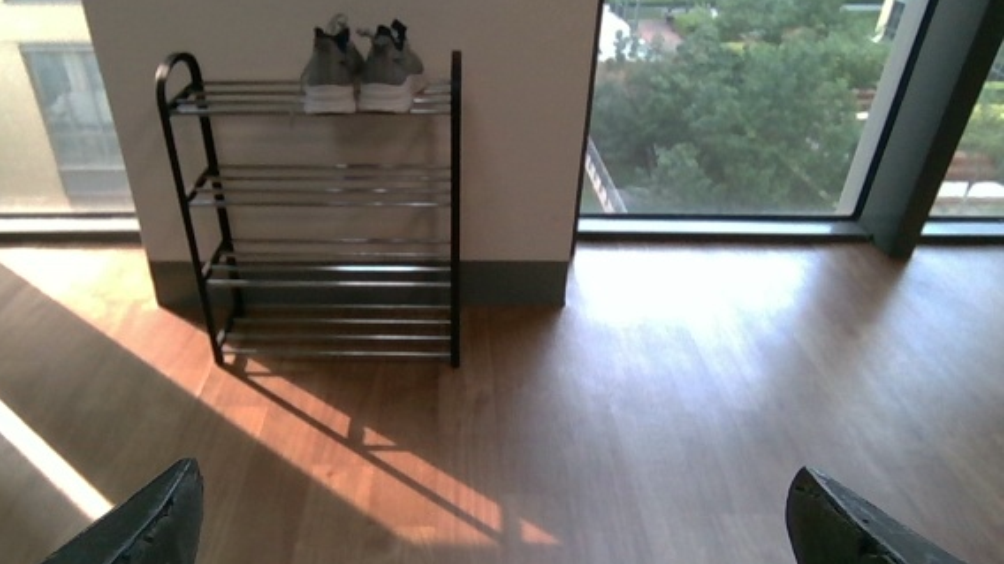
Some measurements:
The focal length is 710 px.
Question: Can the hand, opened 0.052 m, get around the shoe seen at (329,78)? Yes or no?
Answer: no

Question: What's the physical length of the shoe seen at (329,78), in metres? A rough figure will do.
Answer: 0.15 m

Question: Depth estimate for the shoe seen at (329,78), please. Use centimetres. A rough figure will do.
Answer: 111 cm

